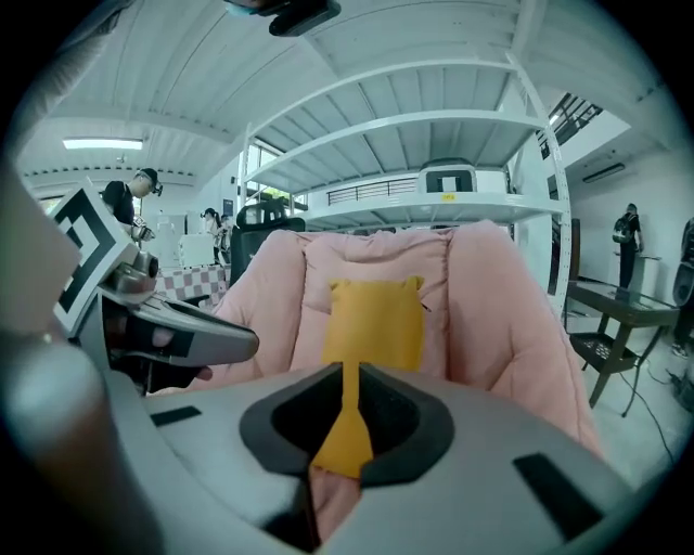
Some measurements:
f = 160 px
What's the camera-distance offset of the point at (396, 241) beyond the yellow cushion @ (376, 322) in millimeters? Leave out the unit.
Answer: 142
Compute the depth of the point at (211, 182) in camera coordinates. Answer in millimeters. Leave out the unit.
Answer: 2890
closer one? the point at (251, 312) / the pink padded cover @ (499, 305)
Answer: pink padded cover @ (499, 305)
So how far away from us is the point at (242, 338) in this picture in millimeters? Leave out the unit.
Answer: 104
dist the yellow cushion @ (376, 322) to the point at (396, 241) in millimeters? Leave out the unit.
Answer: 221
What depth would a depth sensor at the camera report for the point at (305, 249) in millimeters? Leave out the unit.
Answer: 444
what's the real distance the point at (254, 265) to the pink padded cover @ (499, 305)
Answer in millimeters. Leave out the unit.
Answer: 514
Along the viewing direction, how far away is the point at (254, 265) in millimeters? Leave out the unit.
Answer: 371
